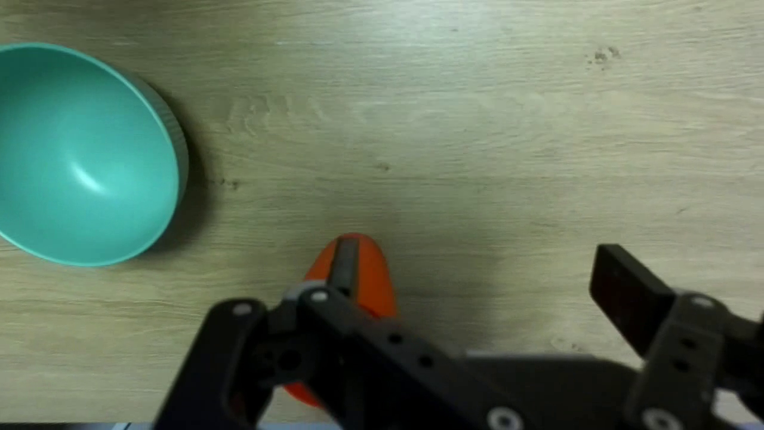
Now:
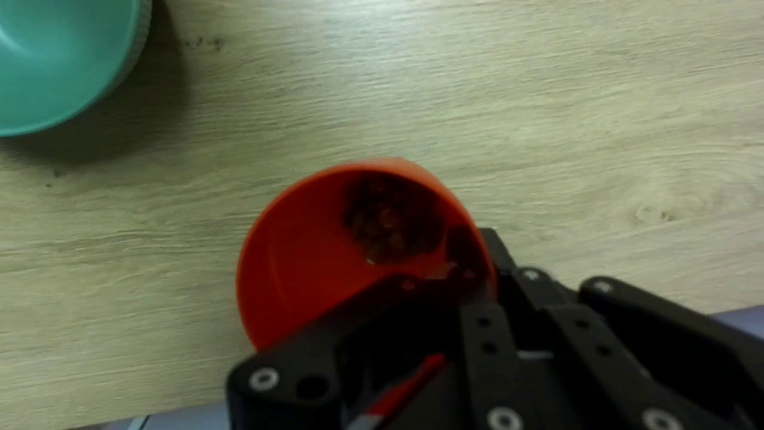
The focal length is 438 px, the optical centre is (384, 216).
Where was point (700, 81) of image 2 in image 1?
hidden
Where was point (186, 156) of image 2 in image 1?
[204, 256]
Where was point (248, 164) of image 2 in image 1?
[249, 267]
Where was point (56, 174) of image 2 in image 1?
hidden
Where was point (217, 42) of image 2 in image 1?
[235, 183]
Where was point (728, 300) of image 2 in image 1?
hidden
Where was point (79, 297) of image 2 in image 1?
[118, 338]
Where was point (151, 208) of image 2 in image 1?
[175, 287]
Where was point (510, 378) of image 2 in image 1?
on the gripper
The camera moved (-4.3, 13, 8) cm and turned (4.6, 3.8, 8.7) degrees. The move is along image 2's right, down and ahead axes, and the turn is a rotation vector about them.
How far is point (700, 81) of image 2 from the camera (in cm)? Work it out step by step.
Match in image 1: hidden, so can't triangulate
Estimated depth ≈ 31.0 cm
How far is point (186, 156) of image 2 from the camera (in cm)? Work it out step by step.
Match in image 1: (204, 256)
Lens distortion: small
Corrected for the turn = (204, 256) rotated by (-4.6, -3.8, -8.7) degrees = (178, 324)
Disparity in y = 324 - 156 = 168 px
Pixels from centre = 324 - 216 = 108 px
Depth = (focal length * move down - pixels from centre * move ahead) / disparity = (438 * 13 - 108 * 8) / 168 = (5694 - 864) / 168 = 4830 / 168 = 28.8 cm
